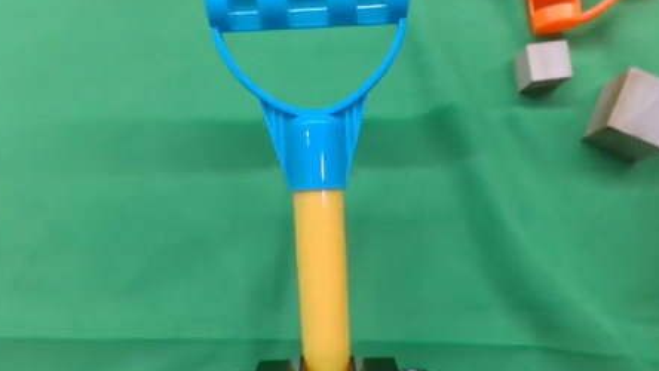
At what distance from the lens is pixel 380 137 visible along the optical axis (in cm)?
33.1

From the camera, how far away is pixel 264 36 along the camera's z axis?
0.337 meters

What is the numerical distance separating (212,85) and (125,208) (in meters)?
0.073

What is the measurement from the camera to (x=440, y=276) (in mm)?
322

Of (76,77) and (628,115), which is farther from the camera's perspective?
(76,77)

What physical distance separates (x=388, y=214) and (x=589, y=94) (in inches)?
4.70

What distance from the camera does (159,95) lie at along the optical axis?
13.01 inches

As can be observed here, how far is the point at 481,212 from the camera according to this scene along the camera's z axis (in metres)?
0.327

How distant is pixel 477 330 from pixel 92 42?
0.767ft

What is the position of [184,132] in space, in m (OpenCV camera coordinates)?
(-0.070, -0.026, 0.328)

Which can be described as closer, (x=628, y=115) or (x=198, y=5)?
(x=628, y=115)

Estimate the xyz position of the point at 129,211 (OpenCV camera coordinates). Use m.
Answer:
(-0.095, 0.012, 0.321)

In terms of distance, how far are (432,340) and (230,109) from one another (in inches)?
5.84

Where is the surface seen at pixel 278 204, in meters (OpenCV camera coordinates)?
(-0.025, 0.009, 0.324)

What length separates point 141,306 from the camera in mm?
315

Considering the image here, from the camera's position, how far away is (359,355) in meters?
0.316

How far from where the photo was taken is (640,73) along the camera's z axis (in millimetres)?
308

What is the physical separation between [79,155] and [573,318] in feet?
0.817

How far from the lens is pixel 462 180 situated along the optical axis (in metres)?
0.329

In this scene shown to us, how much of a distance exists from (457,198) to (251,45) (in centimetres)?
12.8
